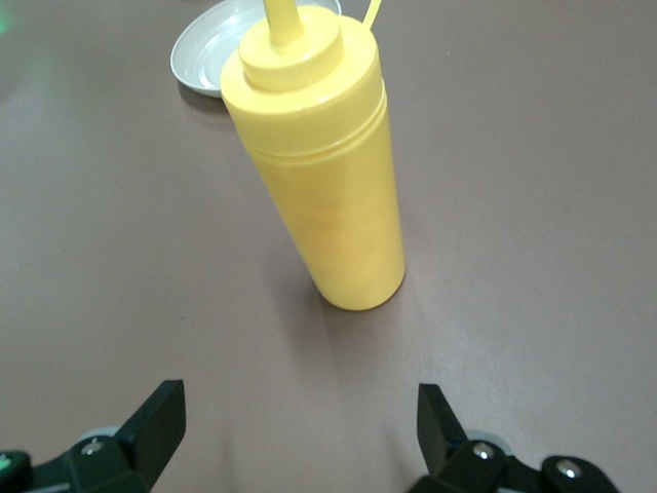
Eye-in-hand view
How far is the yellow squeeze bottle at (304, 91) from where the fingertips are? 11.6 centimeters
